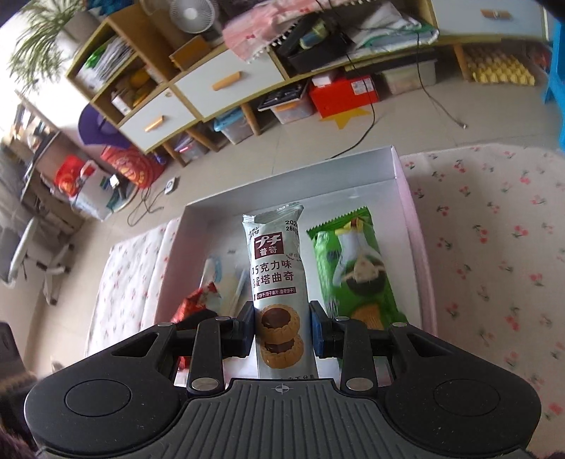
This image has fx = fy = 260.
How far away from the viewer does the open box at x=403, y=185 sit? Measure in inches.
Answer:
7.9 inches
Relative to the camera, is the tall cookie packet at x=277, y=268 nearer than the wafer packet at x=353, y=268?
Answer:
yes
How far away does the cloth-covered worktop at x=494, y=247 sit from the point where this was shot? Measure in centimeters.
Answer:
17.0 centimeters
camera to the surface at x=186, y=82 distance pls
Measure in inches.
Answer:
30.7 inches
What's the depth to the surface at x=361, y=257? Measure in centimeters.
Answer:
17.9 centimeters
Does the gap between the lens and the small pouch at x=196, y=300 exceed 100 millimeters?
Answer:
yes
